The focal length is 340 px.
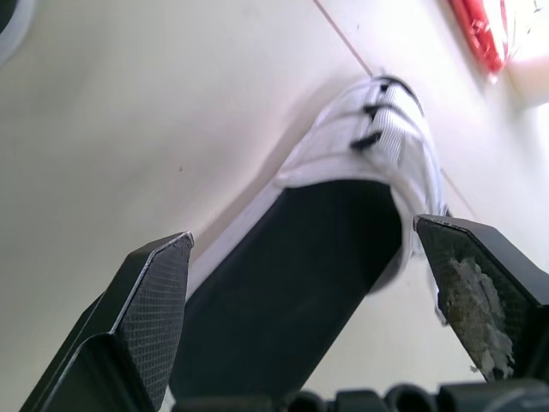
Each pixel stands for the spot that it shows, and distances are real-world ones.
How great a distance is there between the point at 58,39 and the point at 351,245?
163mm

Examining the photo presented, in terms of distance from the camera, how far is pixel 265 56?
0.677ft

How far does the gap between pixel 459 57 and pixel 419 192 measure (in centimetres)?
25.4

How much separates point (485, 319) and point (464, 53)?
355mm

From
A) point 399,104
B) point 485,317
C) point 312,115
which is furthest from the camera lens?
point 312,115

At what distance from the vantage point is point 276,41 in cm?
21.3

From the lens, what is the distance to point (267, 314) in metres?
0.149

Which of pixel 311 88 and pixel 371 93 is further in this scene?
pixel 311 88

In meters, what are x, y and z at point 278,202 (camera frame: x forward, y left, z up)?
(0.161, 0.000, 0.002)

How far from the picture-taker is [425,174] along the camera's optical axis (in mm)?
158

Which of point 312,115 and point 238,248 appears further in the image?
point 312,115

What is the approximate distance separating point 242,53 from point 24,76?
4.35 inches

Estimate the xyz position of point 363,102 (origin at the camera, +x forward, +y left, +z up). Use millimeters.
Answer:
(171, -44, 54)

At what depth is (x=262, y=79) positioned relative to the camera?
204 mm

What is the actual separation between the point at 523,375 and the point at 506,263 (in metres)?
0.020

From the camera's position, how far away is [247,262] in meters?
0.168

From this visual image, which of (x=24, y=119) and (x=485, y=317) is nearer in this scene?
(x=485, y=317)

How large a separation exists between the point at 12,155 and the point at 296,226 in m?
0.121

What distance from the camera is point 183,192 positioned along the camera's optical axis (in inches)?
6.56

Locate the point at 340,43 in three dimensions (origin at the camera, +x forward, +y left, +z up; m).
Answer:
(0.249, -0.048, 0.123)

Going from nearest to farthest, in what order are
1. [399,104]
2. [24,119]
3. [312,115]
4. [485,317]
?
[485,317] < [24,119] < [399,104] < [312,115]

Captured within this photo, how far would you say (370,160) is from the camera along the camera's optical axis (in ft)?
0.488

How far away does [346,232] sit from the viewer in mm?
166
